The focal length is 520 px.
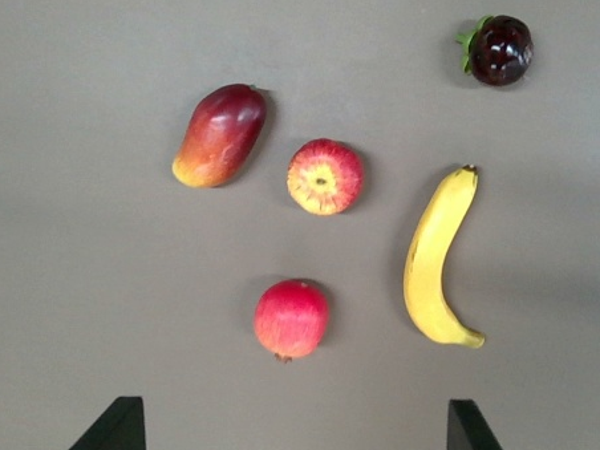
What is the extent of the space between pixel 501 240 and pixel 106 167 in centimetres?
43.9

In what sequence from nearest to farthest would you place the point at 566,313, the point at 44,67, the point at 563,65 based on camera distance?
the point at 563,65 → the point at 566,313 → the point at 44,67

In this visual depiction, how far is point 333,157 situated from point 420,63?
0.442ft

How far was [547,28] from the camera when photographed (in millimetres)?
480

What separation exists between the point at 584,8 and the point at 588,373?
371mm

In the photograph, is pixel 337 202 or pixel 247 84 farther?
pixel 247 84

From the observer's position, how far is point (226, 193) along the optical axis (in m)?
0.57

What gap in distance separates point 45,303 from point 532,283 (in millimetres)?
565

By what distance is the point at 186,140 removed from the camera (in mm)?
523

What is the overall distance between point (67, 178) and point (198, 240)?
0.17 metres

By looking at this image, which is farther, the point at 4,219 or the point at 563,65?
the point at 4,219

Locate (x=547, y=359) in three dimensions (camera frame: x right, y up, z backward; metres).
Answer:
(0.267, -0.144, -0.536)

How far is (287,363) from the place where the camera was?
594 millimetres

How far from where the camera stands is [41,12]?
22.49 inches

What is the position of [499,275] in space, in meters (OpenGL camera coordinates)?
(0.211, -0.053, -0.530)

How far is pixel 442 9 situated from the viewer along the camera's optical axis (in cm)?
49.5

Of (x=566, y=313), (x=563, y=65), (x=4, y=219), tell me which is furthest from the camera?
(x=4, y=219)

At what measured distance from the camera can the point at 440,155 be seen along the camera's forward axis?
0.52 m

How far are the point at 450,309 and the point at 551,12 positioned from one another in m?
0.31

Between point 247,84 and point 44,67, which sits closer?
point 247,84

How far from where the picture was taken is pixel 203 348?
0.61 metres

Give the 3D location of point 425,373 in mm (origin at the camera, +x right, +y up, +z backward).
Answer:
(140, -166, -565)

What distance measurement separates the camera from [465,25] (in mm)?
493
